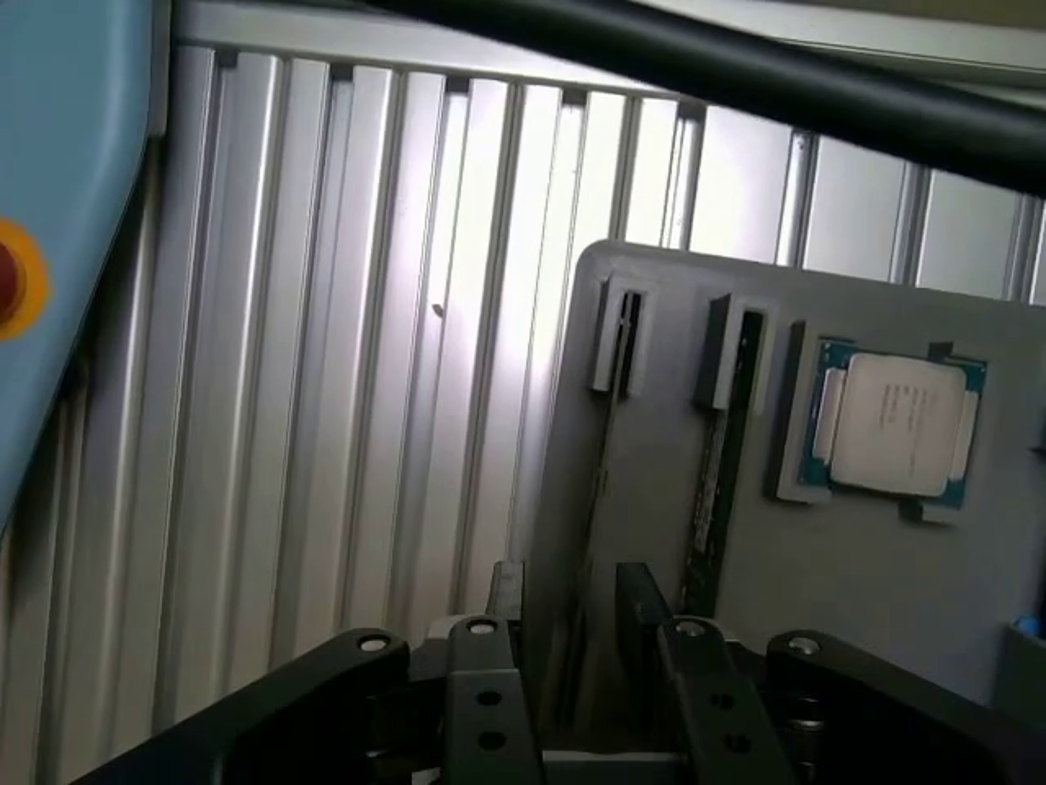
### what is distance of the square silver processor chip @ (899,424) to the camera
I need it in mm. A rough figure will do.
200 mm

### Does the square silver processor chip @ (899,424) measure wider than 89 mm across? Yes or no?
No

